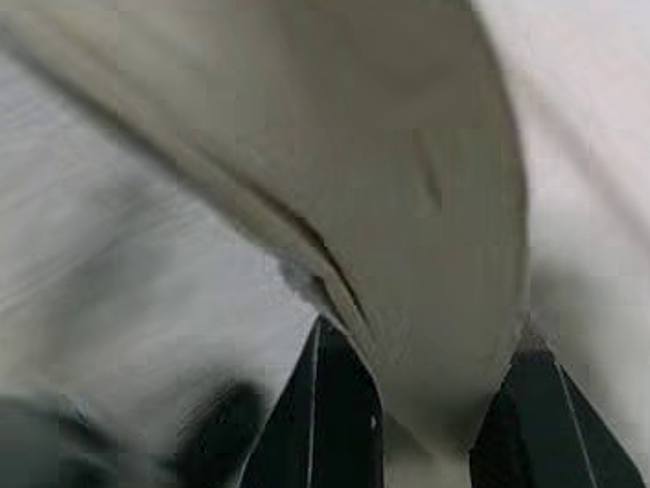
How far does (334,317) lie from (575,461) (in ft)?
0.094

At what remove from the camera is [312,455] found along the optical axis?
0.234ft

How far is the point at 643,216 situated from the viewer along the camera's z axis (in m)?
0.235

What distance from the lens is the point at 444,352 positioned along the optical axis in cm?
7.9

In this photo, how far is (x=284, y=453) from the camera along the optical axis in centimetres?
7.2

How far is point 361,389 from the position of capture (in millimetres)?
75

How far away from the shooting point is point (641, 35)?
251 mm

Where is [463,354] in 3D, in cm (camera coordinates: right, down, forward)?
(1.5, 1.2, 7.8)

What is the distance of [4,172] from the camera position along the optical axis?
0.868m

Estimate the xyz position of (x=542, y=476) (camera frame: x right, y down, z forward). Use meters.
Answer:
(0.021, 0.022, 0.070)

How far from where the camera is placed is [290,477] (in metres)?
0.070

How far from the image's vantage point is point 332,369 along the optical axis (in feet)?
0.252

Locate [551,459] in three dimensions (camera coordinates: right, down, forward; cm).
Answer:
(2.2, 2.1, 7.1)
